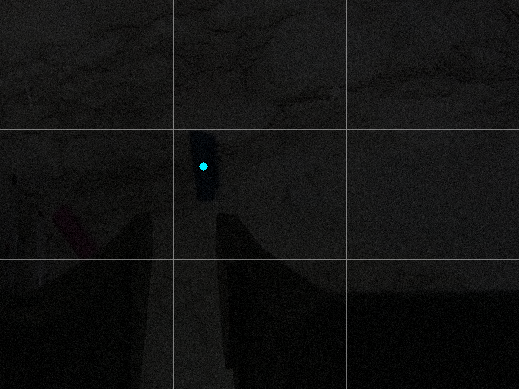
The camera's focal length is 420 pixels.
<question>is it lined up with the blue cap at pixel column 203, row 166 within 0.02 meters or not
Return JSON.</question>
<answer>{"answer": false}</answer>
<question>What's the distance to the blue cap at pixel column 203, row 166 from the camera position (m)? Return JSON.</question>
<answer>{"answer_m": 0.243}</answer>
